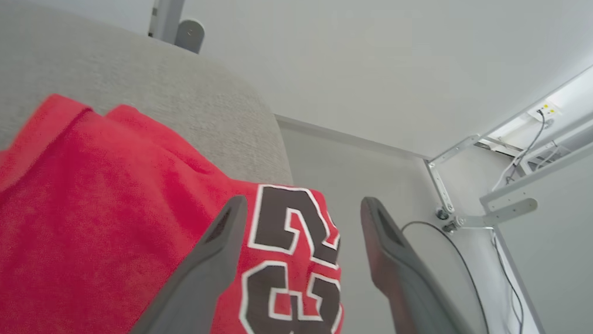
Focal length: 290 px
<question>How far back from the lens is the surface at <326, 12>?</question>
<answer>around 51 centimeters</answer>
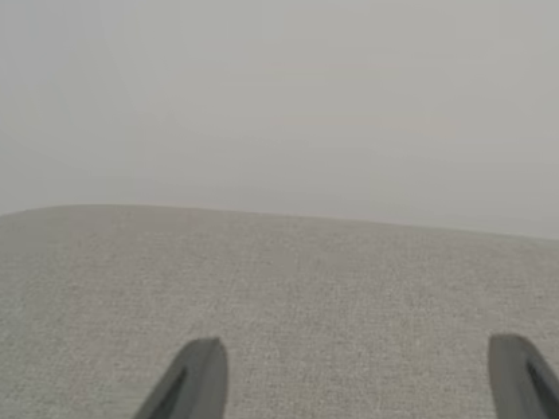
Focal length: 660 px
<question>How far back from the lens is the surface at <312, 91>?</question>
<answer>around 61 centimeters</answer>
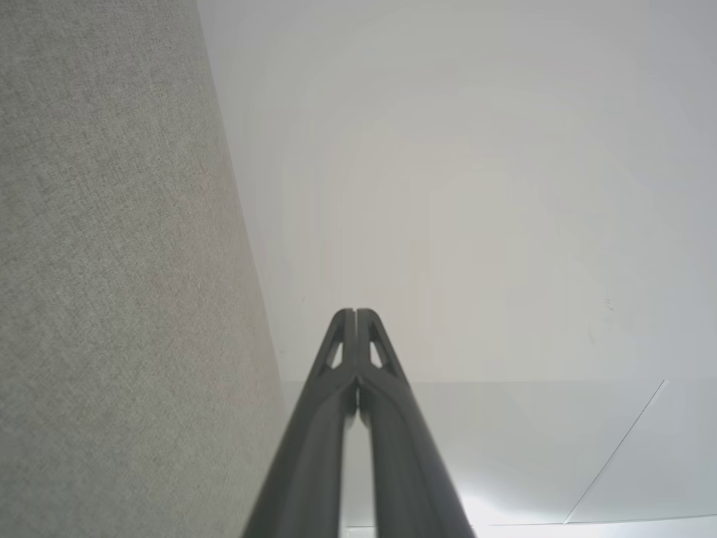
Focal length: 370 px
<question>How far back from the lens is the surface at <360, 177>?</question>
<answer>around 53 centimeters</answer>
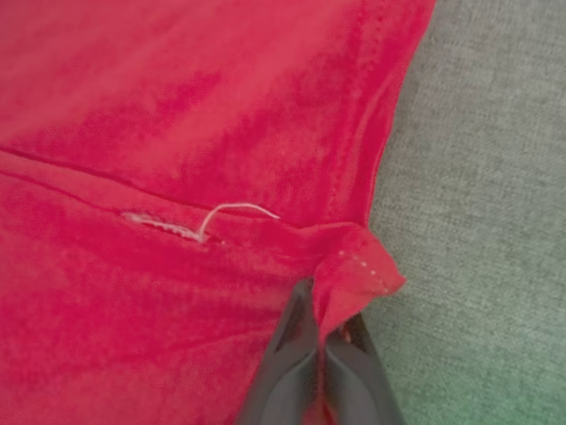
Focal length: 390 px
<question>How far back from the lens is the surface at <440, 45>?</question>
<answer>around 11 centimeters</answer>
